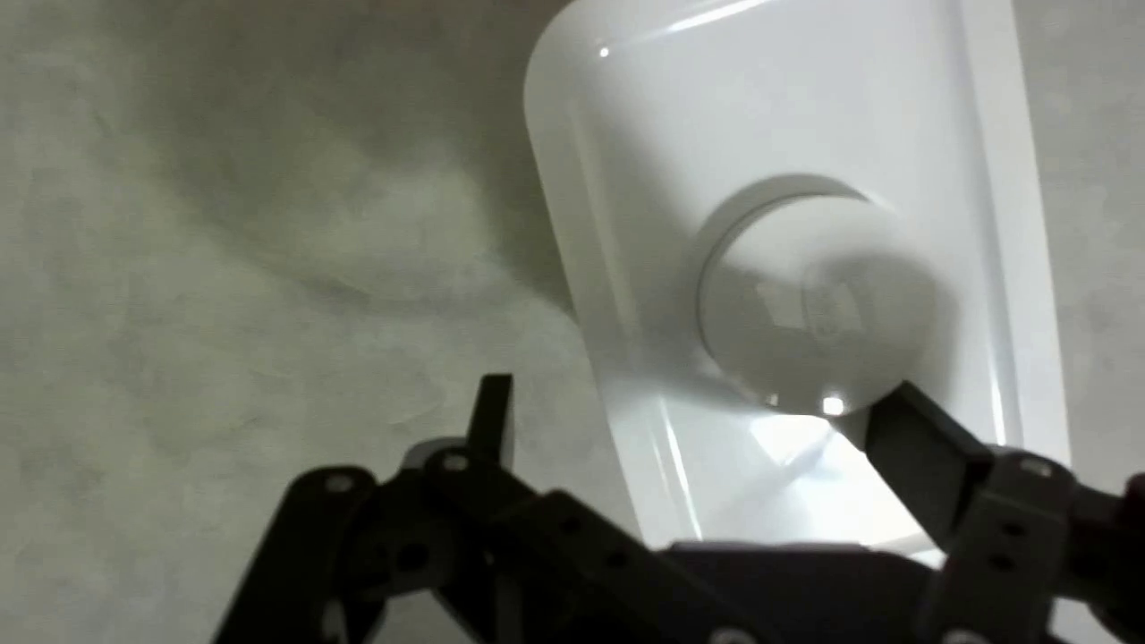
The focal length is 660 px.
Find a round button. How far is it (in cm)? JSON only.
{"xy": [817, 283], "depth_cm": 15.0}
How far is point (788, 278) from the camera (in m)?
0.151
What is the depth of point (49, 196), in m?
0.326
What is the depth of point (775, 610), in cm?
8.4
